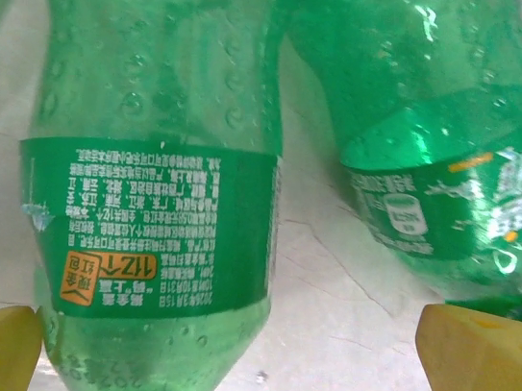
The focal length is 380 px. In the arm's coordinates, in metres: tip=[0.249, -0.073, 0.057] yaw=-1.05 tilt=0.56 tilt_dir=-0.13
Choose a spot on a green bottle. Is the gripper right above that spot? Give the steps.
Green bottle: at (153, 192)
Spot straight below the gripper: (227, 326)
Gap right in the picture ~ -0.021 m
Gap up in the picture ~ 0.034 m
Picture right, in the arm's axes = (cos(yaw), sin(yaw)) = (cos(-1.05), sin(-1.05)) = (0.498, -0.867)
Picture up, in the arm's axes = (-sin(yaw), cos(yaw)) = (0.867, 0.498)
Move = gap right * picture right + gap up * picture up = -0.021 * (0.498, -0.867) + 0.034 * (0.867, 0.498) = (0.019, 0.035) m
Goal = tip + move = (0.249, -0.073) + (0.019, 0.035) = (0.268, -0.038) m
Length of the move = sqrt(0.019**2 + 0.035**2) = 0.040 m
Lined up (within 0.02 m)? 0.040 >= 0.02, so no
